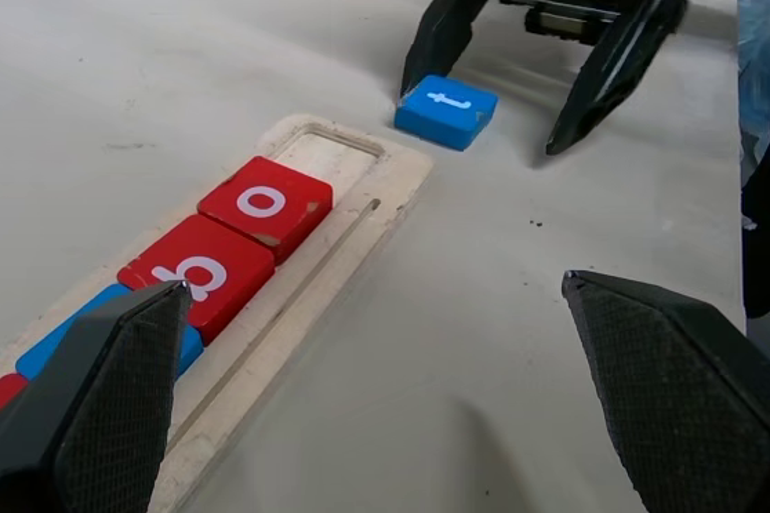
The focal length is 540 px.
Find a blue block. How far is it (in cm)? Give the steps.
Pixel: (446, 112)
Endpoints: (403, 98), (485, 125)
Size in the image = √((485 - 403)² + (125 - 98)²) = 86 px
Real size ≈ 3.3 cm
Depth = focal length × real size / size in the image = 540 × 3.3 / 86 = 20.7 cm
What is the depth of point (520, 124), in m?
0.22
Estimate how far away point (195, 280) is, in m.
0.15
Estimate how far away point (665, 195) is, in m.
0.19
